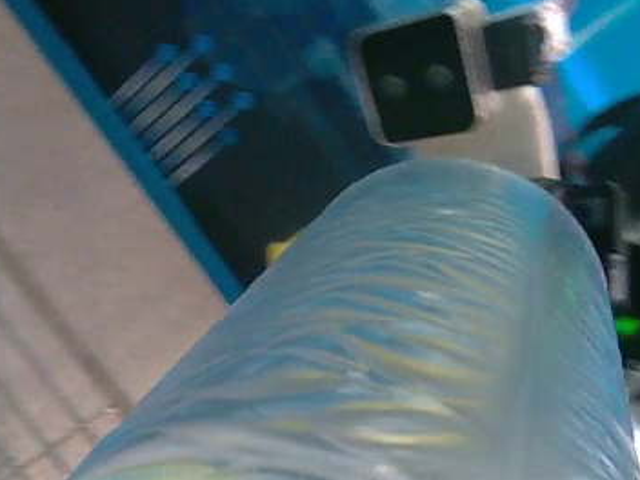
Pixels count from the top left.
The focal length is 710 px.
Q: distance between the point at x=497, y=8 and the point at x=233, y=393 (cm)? 67.8cm.
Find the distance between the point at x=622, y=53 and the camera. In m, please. 0.658m.
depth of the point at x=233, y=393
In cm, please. 7.1cm.
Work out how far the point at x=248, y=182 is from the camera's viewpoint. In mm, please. 799mm.
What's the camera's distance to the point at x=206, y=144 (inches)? 31.6in.
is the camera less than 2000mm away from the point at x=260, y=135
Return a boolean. True
